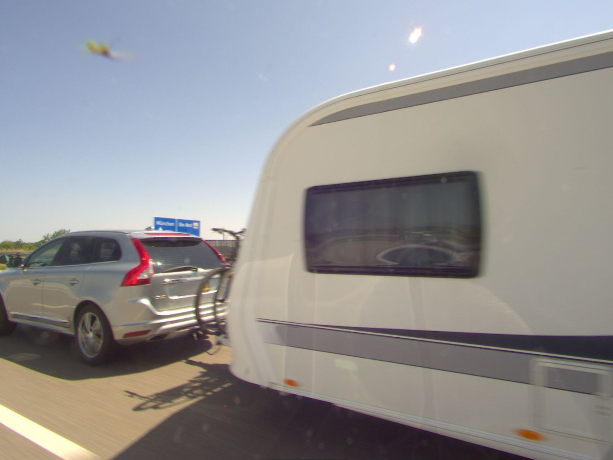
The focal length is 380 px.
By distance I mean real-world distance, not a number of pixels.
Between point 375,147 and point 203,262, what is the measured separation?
222 centimetres

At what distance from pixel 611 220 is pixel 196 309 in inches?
131

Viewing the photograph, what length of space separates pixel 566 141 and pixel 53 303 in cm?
582

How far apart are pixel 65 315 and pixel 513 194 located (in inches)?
205

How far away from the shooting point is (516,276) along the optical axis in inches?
83.9

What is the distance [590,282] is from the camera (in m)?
1.91

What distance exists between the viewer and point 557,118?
2004 mm

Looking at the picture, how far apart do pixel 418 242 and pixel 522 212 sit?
23.2 inches

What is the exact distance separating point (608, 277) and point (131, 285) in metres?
4.11

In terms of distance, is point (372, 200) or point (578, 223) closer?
point (578, 223)

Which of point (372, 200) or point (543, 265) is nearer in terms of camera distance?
point (543, 265)

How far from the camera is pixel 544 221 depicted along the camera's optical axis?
2.10 meters

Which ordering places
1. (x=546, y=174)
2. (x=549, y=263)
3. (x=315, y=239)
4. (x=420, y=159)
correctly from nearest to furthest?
1. (x=546, y=174)
2. (x=549, y=263)
3. (x=420, y=159)
4. (x=315, y=239)

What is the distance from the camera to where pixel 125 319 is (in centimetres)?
411

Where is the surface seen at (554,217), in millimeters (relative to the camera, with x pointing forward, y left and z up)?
(2058, -1348, 64)

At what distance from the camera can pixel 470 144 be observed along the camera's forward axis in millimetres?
2217

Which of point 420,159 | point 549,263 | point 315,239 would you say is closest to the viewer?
point 549,263

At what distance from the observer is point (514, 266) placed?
7.15 ft

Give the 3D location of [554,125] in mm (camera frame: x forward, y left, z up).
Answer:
(2004, -1308, 529)

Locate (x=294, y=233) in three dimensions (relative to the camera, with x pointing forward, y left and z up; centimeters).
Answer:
(348, 12, -3)

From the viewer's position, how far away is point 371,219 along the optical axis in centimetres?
248

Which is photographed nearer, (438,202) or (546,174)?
(546,174)

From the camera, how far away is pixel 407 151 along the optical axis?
240 centimetres
